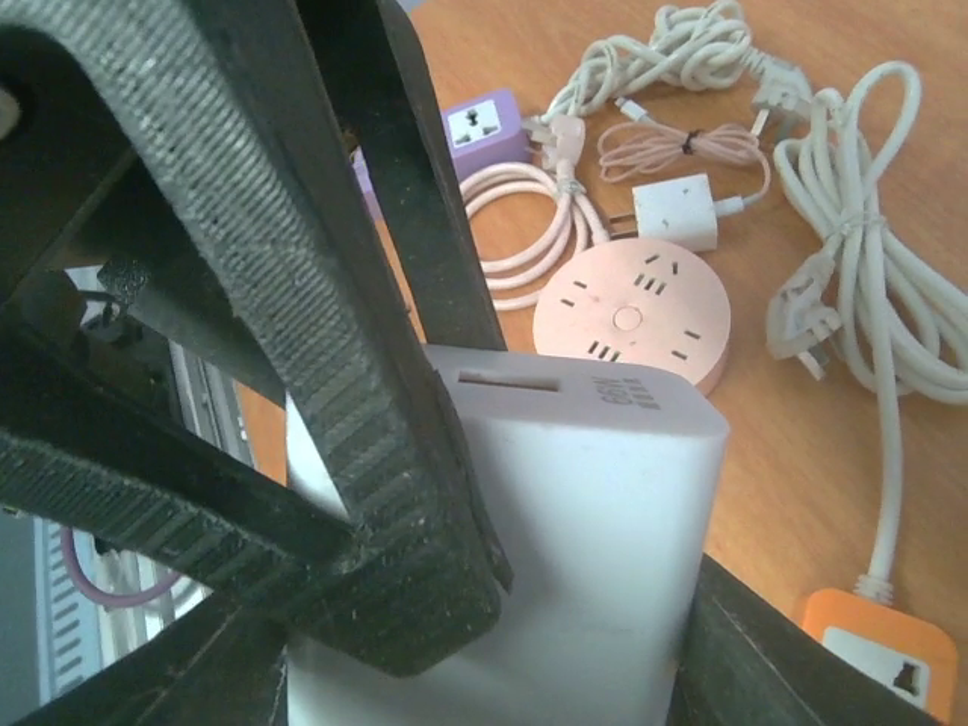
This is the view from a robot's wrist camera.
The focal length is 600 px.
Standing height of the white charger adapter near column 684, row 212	2.6 centimeters
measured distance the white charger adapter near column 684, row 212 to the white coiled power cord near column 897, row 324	11.7 centimeters
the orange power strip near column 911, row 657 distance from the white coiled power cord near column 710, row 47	32.8 centimeters
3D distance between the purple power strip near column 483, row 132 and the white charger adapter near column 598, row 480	36.6 centimeters
